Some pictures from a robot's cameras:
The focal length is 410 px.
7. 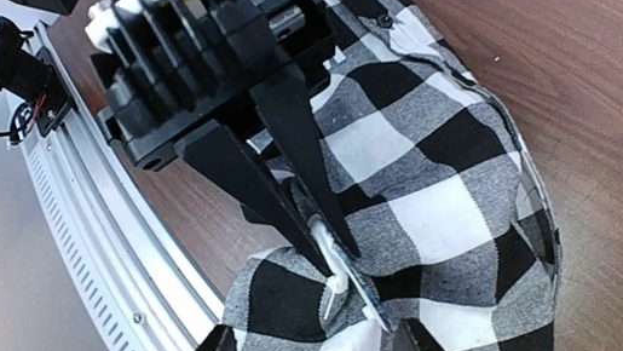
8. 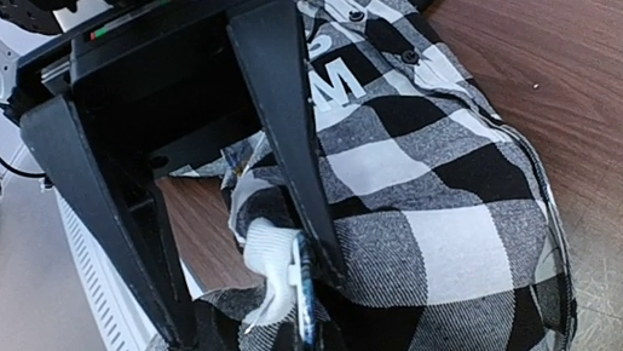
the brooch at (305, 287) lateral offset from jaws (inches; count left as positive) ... 0.1
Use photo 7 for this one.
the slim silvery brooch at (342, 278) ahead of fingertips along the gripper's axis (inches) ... 2.1
